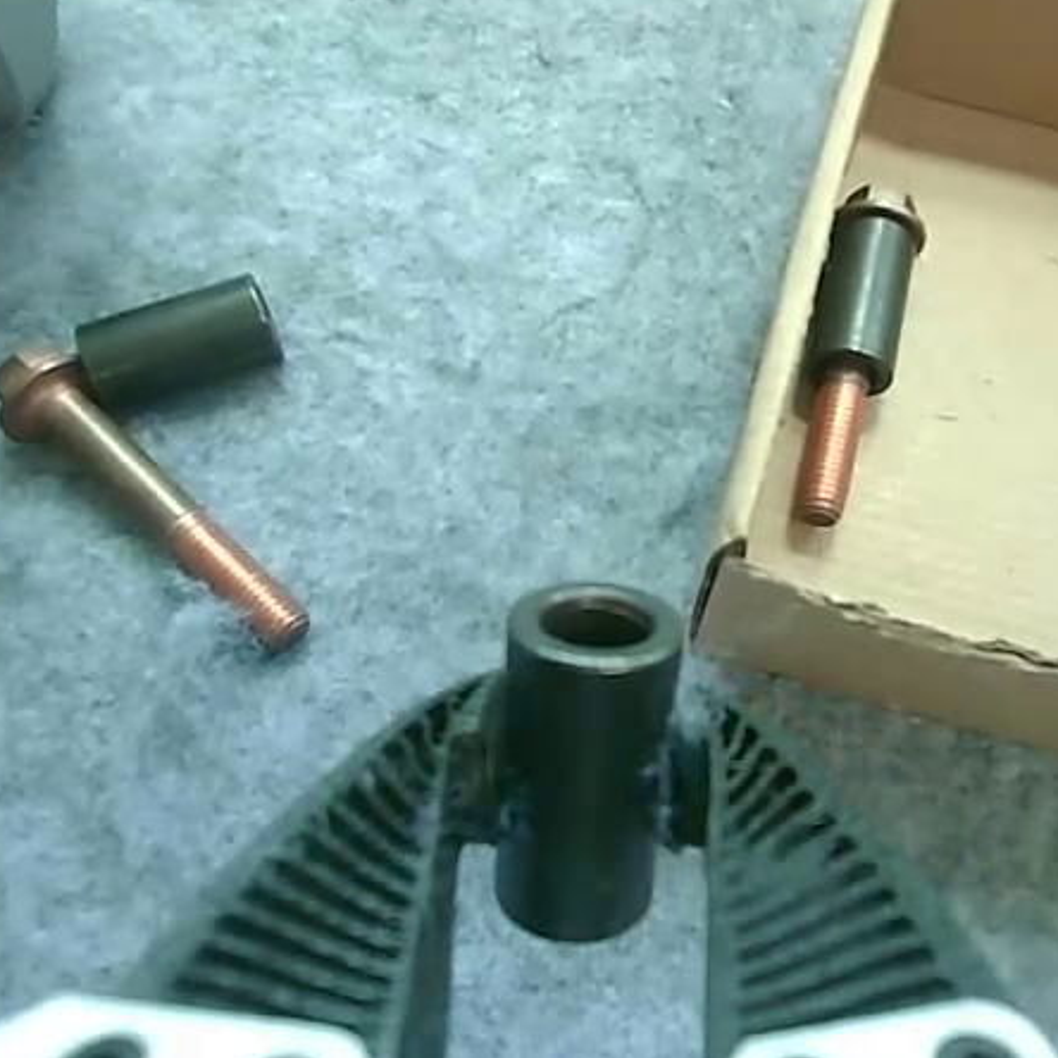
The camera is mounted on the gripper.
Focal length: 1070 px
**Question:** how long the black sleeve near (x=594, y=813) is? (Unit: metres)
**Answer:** At its longest, the black sleeve near (x=594, y=813) measures roughly 0.040 m.

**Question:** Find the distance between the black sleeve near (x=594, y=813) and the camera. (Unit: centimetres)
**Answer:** The black sleeve near (x=594, y=813) lies at roughly 11.6 cm from the camera.

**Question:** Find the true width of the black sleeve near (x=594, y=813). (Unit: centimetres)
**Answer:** From the image, the width of the black sleeve near (x=594, y=813) is estimated at 1.7 cm.

